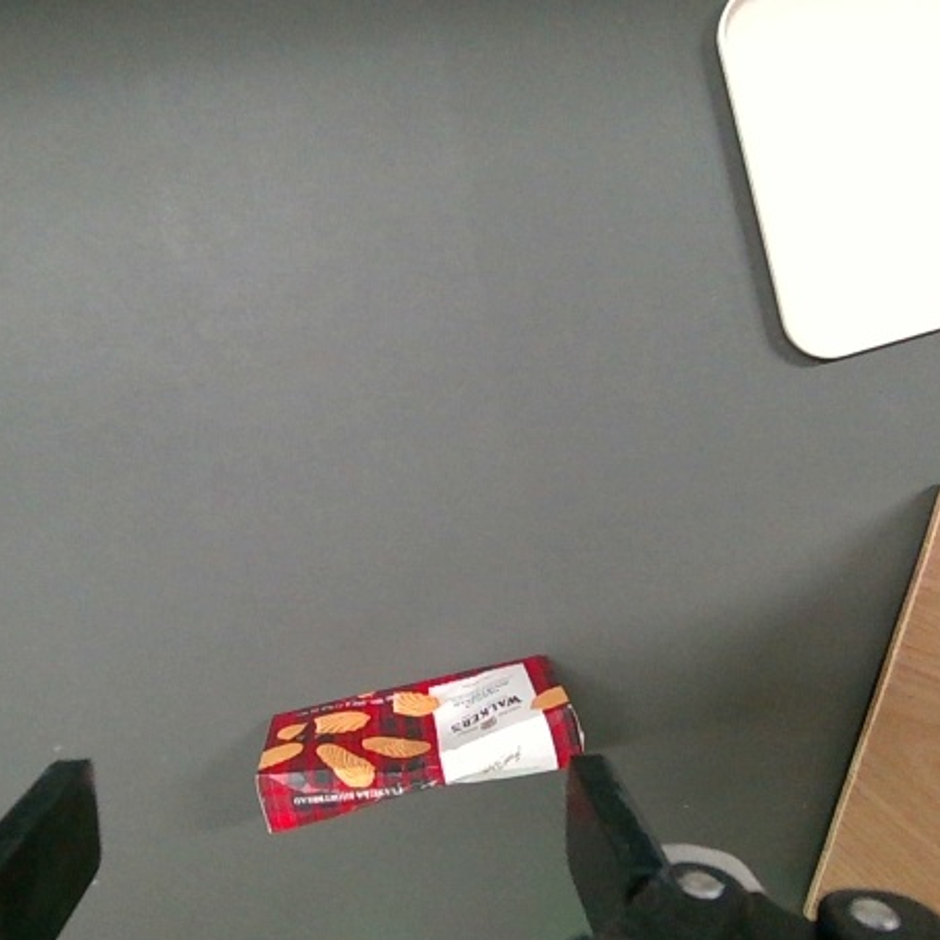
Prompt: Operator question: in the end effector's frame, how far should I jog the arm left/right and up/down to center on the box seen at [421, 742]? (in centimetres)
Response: right 3.9cm, then down 16.4cm

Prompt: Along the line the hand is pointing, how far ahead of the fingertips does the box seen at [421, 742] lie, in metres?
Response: around 0.349m

